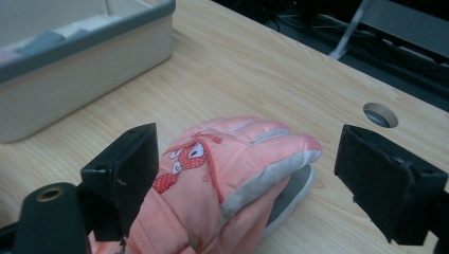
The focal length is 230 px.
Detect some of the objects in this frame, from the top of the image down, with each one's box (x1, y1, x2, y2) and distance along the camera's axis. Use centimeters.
- white plastic bin: [0, 0, 175, 142]; 21.3 cm
- pink glove: [126, 116, 321, 254]; 14.4 cm

